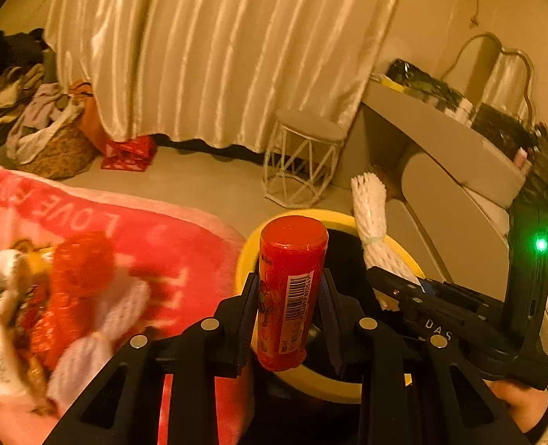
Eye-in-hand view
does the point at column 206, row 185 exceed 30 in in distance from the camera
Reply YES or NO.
YES
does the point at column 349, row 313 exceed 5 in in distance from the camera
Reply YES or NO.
NO
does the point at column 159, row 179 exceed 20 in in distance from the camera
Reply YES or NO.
YES
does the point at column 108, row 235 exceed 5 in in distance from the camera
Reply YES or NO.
YES
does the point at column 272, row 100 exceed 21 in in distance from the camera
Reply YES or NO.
YES
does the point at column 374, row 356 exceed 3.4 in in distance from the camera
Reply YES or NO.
NO
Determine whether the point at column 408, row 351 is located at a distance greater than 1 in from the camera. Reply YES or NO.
YES
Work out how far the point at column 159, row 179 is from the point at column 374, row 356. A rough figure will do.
52 in
